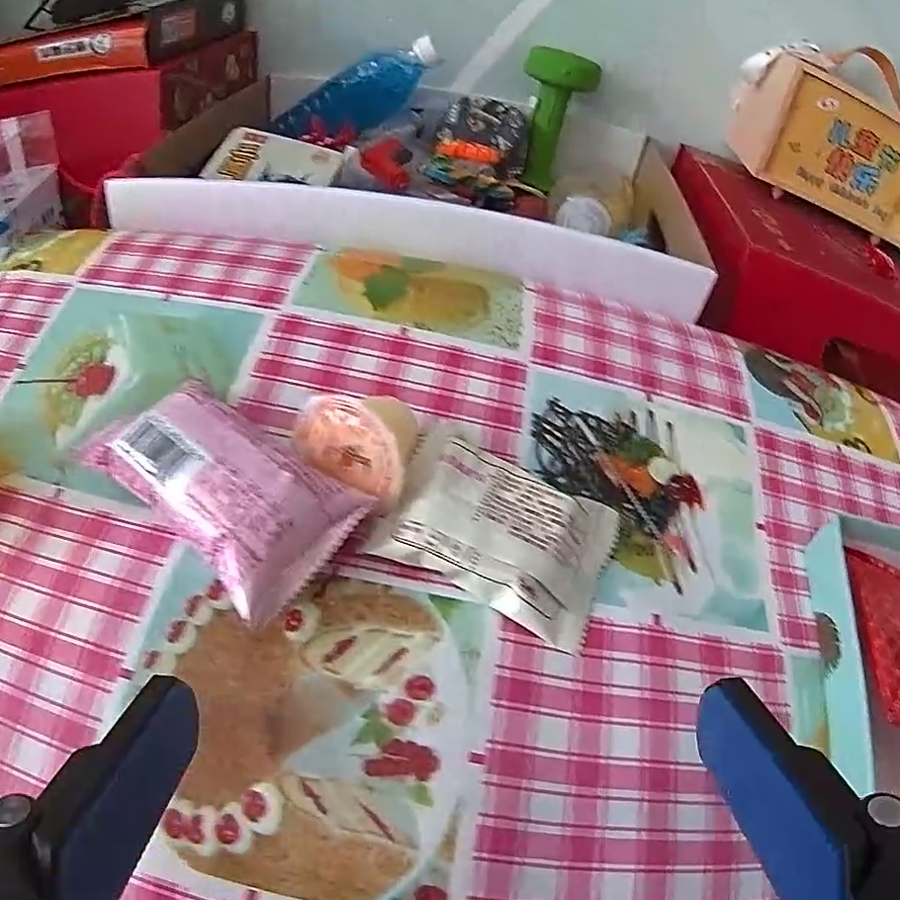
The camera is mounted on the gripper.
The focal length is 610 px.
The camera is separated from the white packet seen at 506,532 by 21.6 cm.
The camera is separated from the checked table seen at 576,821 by 17.5 cm.
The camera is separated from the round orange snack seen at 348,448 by 21.7 cm.
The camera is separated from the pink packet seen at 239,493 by 19.2 cm.
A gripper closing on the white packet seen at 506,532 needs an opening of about 5.4 cm.
